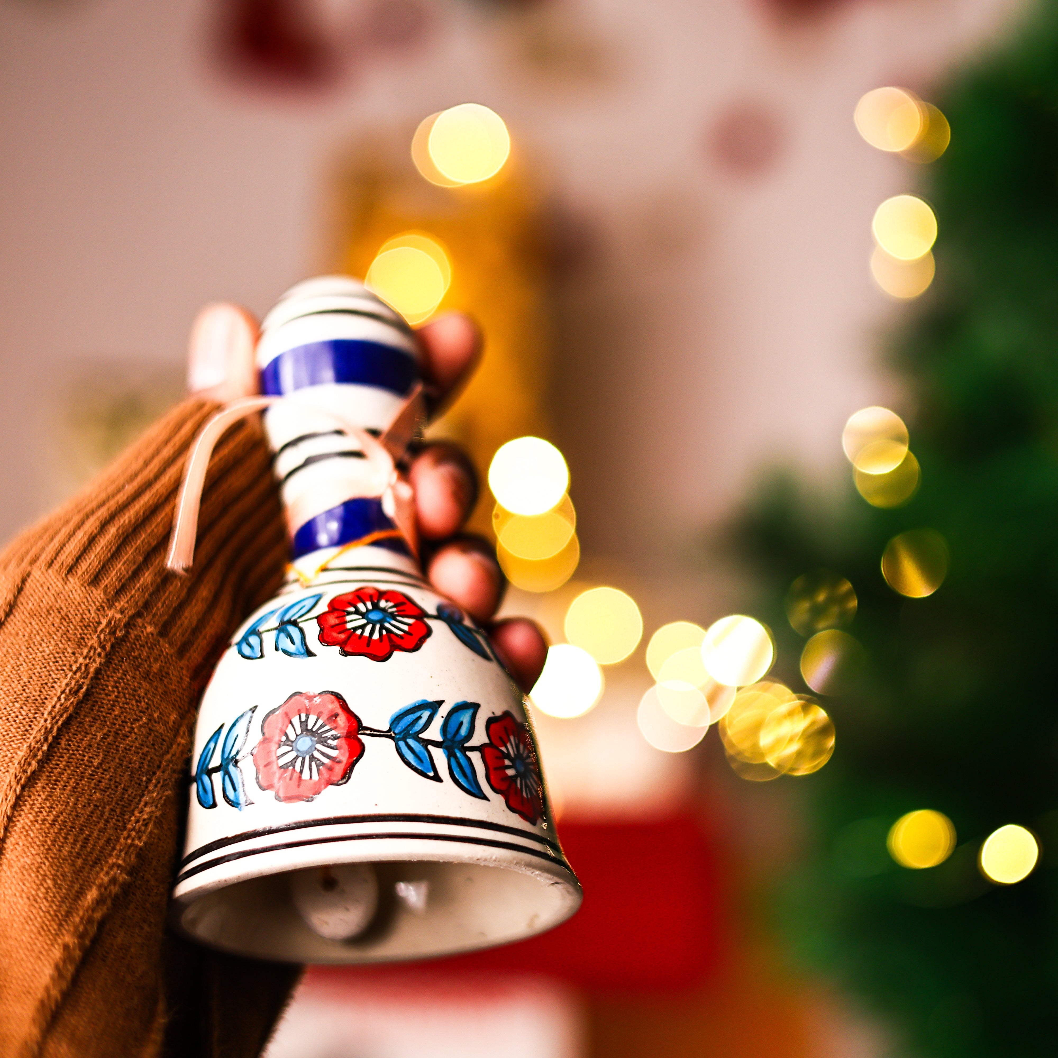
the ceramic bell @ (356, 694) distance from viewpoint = 28.6 cm
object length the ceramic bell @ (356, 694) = 13.5 cm
